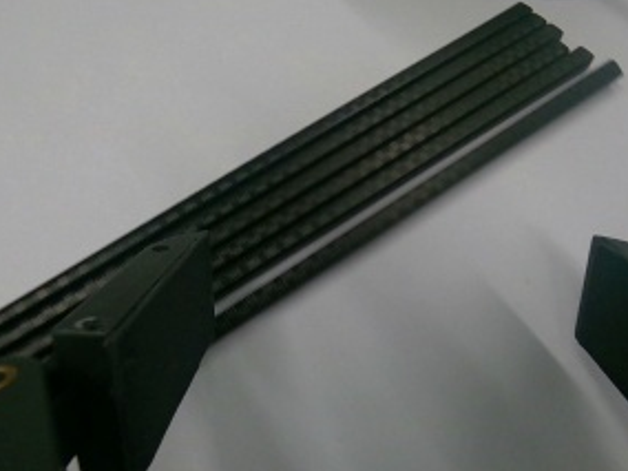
Which sits further from the lens, the spot at pixel (135, 286) or the spot at pixel (113, 140)?
Answer:
The spot at pixel (113, 140).
Quick one: depth of the spot at pixel (40, 105)?
Answer:
14.3cm.
Estimate the camera's range to the spot at pixel (222, 421).
Answer:
10.3cm.
I want to know how far the spot at pixel (233, 120) is from the camera.
Answer:
13.9cm.
Give me the depth of the spot at pixel (622, 144).
Answer:
13.2cm.
